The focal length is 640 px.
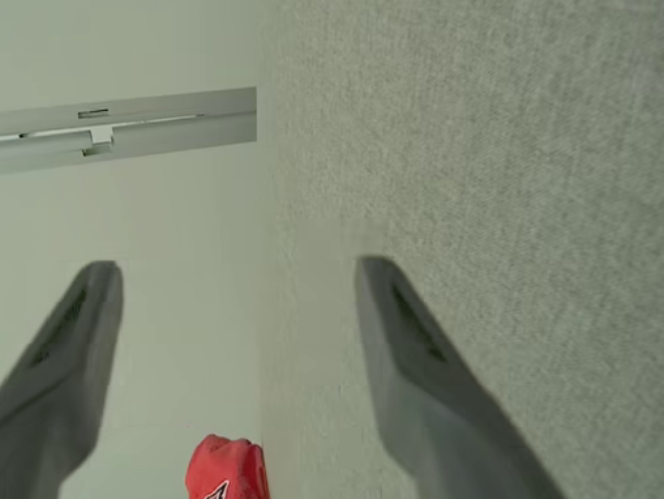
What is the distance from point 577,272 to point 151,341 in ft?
2.828

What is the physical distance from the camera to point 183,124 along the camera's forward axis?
0.763 metres

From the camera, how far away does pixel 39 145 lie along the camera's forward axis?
28.08 inches

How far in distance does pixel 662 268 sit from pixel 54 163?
2.377 feet

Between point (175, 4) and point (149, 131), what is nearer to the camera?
point (175, 4)

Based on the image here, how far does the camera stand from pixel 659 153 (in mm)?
131

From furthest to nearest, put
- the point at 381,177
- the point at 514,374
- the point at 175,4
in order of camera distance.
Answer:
the point at 175,4 → the point at 381,177 → the point at 514,374

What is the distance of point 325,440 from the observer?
352 millimetres

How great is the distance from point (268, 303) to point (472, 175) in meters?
0.291

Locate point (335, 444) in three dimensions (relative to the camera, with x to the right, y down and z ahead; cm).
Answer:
(0.1, 9.8, 33.3)

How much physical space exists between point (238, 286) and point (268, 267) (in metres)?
0.510

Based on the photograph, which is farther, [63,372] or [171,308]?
[171,308]

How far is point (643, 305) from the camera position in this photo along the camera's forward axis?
14.1cm

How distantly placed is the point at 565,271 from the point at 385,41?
97 mm

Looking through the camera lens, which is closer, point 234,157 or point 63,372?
point 63,372

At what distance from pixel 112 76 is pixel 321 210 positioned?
0.501 meters

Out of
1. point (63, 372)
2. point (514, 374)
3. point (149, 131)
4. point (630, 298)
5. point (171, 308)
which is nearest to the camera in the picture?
point (63, 372)

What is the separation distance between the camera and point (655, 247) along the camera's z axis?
0.135 meters

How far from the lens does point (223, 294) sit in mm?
935

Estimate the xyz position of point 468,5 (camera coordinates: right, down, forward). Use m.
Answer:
(0.034, -0.062, 0.170)

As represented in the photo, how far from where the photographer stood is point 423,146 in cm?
20.3

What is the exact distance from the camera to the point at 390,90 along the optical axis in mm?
216

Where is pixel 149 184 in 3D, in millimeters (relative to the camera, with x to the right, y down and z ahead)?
(-230, -82, 793)
